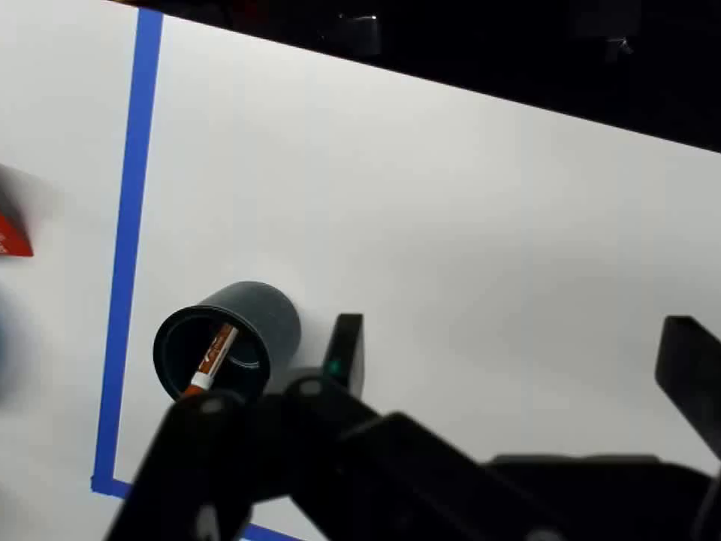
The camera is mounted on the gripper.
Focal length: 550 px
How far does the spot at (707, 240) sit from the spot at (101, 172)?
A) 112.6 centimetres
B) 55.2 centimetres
B
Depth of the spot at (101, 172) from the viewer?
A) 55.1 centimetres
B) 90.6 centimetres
A
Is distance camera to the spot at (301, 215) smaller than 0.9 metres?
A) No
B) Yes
B
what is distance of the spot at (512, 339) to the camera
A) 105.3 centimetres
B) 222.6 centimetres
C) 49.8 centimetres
C
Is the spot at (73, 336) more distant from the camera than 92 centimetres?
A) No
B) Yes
A
